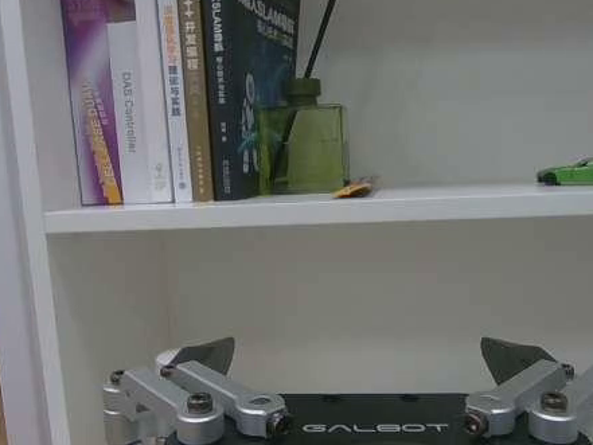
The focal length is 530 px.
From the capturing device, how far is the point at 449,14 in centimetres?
61.5

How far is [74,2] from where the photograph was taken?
500 mm

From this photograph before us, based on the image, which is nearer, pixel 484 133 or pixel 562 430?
pixel 562 430

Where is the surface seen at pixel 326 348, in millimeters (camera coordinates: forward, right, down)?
(690, 39, 166)

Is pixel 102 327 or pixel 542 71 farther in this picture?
pixel 542 71

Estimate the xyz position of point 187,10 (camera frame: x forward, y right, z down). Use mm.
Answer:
(478, -97, -189)

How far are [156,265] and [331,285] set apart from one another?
0.737 ft

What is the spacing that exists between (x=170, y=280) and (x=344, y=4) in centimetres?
41.4

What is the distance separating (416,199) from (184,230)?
1.214 ft

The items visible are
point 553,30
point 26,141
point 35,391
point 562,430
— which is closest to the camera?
point 562,430

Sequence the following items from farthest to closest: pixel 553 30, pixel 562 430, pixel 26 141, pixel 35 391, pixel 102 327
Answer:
1. pixel 35 391
2. pixel 553 30
3. pixel 102 327
4. pixel 26 141
5. pixel 562 430

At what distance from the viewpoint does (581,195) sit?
39.5 centimetres

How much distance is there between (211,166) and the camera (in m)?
0.494

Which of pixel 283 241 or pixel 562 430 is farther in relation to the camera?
pixel 283 241

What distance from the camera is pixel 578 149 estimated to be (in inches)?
24.04

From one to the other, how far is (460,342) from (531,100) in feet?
1.021

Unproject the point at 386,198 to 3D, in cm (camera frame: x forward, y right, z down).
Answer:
(43.6, 7.5, -2.0)

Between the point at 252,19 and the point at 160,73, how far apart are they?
10.9 centimetres

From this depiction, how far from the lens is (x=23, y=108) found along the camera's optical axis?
458 millimetres

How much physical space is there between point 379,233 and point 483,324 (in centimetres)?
17.6

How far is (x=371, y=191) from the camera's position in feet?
1.715

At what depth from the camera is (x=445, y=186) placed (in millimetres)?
598

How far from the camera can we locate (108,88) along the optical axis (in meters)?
0.506
